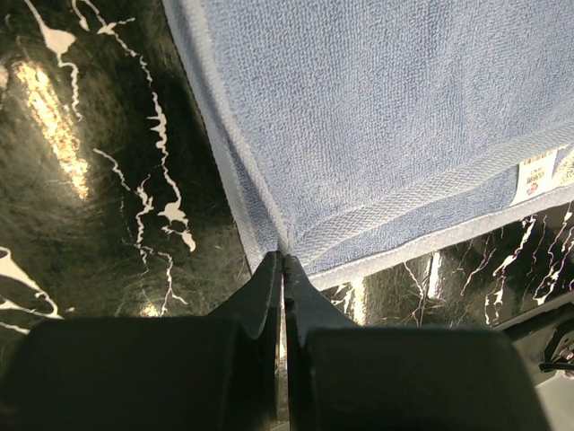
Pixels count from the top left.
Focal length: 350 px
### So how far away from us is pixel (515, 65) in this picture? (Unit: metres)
around 0.167 metres

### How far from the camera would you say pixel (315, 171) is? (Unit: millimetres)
around 156 millimetres

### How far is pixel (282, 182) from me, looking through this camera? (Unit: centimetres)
around 15.4 centimetres

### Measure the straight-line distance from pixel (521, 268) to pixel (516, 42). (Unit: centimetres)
around 18.8 centimetres

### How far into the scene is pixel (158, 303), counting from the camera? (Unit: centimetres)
around 16.8 centimetres

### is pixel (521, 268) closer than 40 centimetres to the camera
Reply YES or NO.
YES

